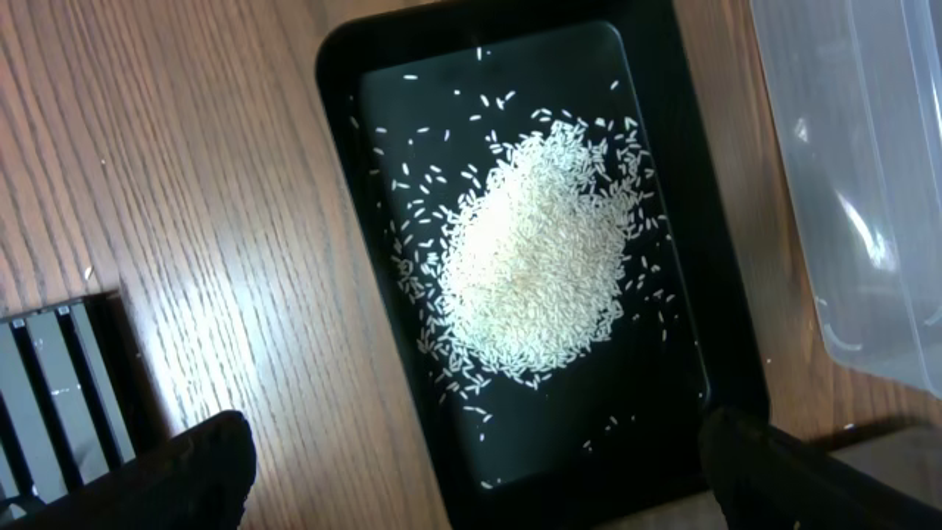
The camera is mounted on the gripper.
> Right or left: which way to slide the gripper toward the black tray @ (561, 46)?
Right
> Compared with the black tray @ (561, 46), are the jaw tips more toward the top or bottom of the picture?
Bottom
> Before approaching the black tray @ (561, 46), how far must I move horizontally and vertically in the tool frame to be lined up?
5.0 cm to the right; 6.5 cm up
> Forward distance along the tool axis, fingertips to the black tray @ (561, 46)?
23.4 cm
